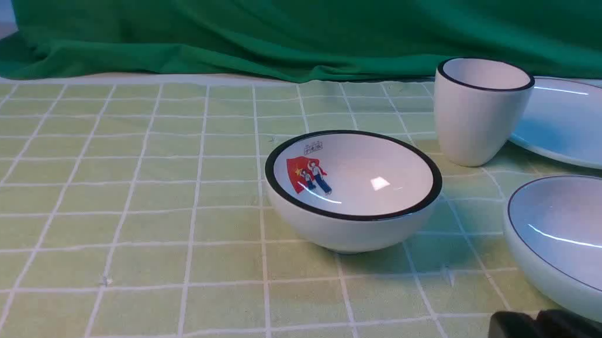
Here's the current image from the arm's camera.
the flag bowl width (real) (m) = 0.103
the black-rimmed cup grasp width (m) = 0.067
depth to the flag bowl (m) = 0.379
